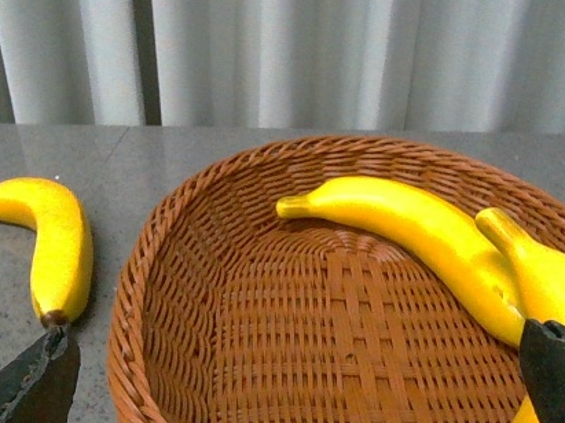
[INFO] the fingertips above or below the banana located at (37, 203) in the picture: Below
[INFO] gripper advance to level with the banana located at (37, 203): 28 centimeters
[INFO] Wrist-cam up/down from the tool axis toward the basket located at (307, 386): Down
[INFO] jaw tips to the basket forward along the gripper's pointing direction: 12 centimeters
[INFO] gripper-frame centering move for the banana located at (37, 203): 16 centimeters left and 13 centimeters down
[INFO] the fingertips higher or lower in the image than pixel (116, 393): Higher
